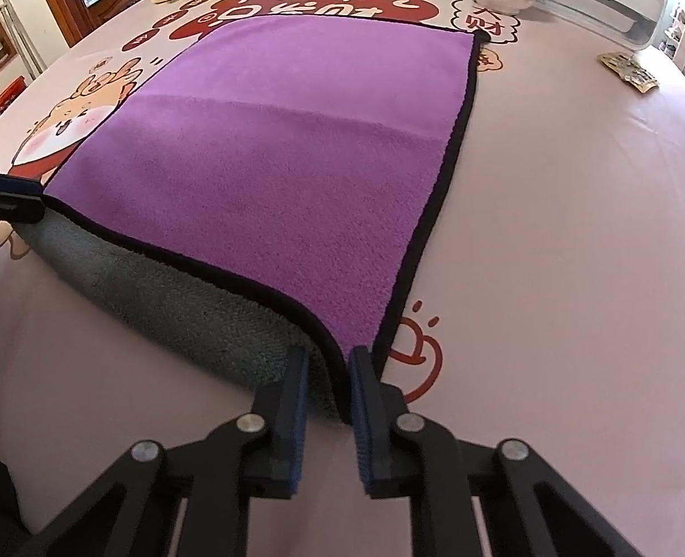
Would the spot at pixel x=67, y=200 be farther from the viewpoint than the spot at pixel x=312, y=507? (Y/N)
Y.

Is the spot at pixel x=178, y=52 nearer than 20 centimetres to the camera or not? (Y/N)
N.

The spot at pixel x=178, y=111 closer than the spot at pixel x=409, y=173? (Y/N)
N.

